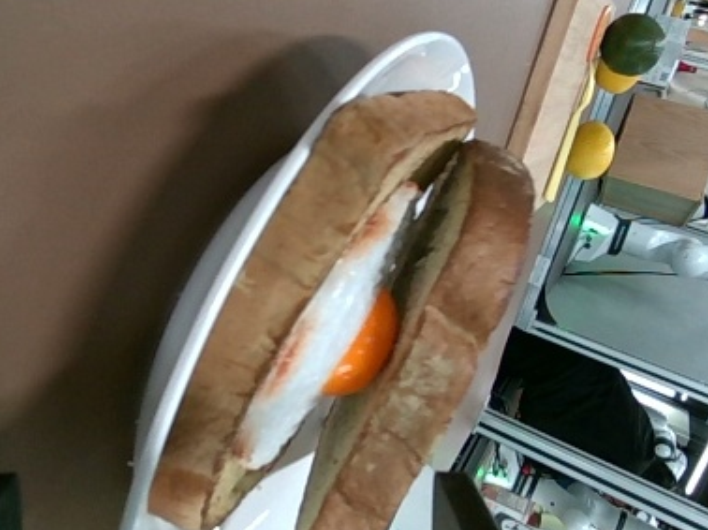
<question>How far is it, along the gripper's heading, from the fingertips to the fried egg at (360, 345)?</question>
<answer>~2.1 cm</answer>
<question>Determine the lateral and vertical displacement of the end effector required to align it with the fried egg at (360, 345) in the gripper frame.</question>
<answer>right: 3.2 cm, up: 2.8 cm</answer>
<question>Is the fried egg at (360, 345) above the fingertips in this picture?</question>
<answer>yes</answer>
